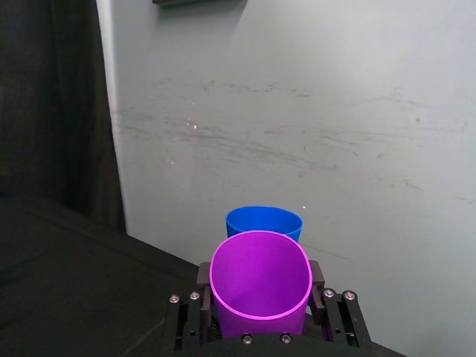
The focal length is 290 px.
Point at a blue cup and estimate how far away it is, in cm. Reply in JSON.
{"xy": [264, 220], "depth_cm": 27.3}
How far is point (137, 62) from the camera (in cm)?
85.6
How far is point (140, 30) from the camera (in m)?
0.821
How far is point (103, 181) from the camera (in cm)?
93.7
